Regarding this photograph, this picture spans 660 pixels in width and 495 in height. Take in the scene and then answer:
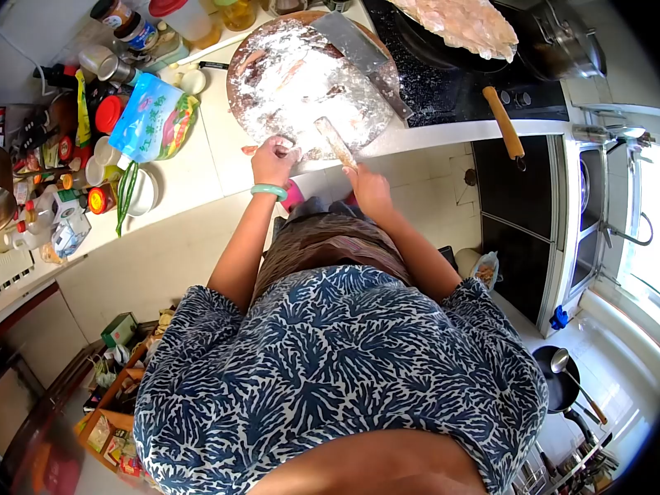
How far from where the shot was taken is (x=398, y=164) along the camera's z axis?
55.03 inches

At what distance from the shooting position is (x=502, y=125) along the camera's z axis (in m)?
0.349

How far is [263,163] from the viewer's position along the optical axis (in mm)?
411

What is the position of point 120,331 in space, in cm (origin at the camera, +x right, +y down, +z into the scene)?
(-144.9, 60.2, 125.1)

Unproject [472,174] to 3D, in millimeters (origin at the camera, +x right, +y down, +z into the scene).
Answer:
(947, -473, 1439)

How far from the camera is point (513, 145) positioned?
1.121 ft

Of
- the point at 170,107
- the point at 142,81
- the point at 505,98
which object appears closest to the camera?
the point at 142,81

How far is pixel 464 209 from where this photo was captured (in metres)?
1.513

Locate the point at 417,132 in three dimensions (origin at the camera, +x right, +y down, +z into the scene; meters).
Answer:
(0.216, -0.274, 0.543)

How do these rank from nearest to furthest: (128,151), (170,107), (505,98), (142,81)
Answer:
(142,81) → (128,151) → (170,107) → (505,98)

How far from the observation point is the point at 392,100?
0.450 meters

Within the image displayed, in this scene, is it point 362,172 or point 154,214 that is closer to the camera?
point 362,172

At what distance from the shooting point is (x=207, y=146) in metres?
0.517

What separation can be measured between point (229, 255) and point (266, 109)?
0.309m

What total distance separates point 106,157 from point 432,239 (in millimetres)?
1664

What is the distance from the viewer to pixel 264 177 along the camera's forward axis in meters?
0.420

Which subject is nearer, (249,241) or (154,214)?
(249,241)

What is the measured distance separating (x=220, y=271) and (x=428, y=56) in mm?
641

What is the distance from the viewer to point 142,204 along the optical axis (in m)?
0.507

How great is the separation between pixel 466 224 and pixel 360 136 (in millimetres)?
1353

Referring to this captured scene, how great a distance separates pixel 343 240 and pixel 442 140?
38.9cm

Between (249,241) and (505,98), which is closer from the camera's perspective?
(249,241)

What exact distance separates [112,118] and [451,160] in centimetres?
164.7
